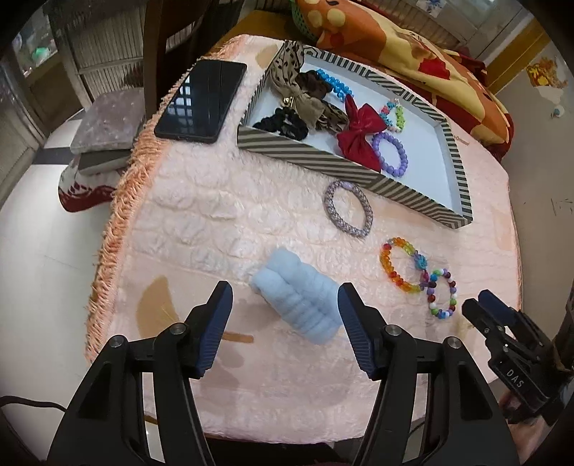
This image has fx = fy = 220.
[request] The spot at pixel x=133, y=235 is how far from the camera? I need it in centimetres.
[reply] 16 centimetres
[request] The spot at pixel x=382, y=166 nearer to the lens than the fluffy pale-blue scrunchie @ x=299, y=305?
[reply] no
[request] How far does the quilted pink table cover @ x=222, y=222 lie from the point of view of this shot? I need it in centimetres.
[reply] 19 centimetres
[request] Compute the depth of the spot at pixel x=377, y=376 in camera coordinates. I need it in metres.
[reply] 0.06 metres
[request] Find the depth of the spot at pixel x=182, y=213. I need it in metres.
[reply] 0.18 metres
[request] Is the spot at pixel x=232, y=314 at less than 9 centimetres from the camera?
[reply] no
